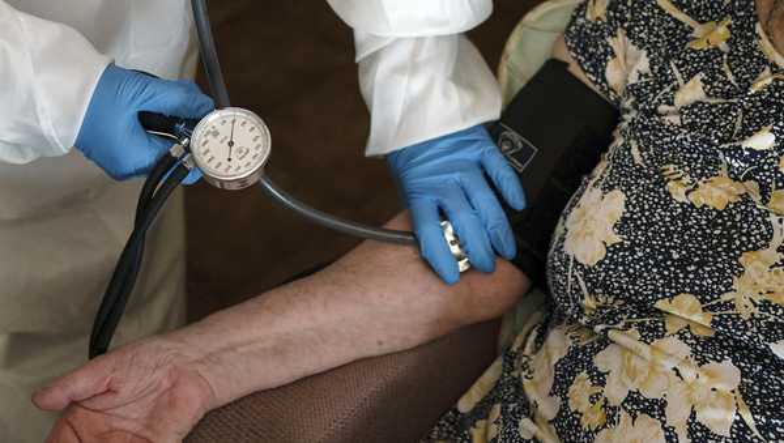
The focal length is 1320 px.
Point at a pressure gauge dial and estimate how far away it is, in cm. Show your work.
Position in the image: (231, 148)
Edge pixels: (226, 107), (237, 188)
Size in the image = √((237 − 226)² + (188 − 107)²) = 82 px
True size ≈ 5.4 cm
Depth = focal length × true size / size in the image = 1320 × 5.4 / 82 = 86.9 cm
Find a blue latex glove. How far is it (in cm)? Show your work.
Position in the image: (459, 197)
Edge pixels: (439, 137), (484, 271)
Size in the image = √((484 − 439)² + (271 − 137)²) = 141 px
True size ≈ 11.0 cm
Depth = focal length × true size / size in the image = 1320 × 11.0 / 141 = 103.0 cm
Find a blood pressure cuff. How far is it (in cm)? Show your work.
Position in the image: (550, 153)
Edge pixels: (527, 273), (566, 64)
Size in the image = √((566 − 527)² + (273 − 64)²) = 213 px
True size ≈ 16.7 cm
Depth = focal length × true size / size in the image = 1320 × 16.7 / 213 = 103.5 cm
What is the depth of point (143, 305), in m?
1.13
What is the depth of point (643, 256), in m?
0.94
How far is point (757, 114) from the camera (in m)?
0.94
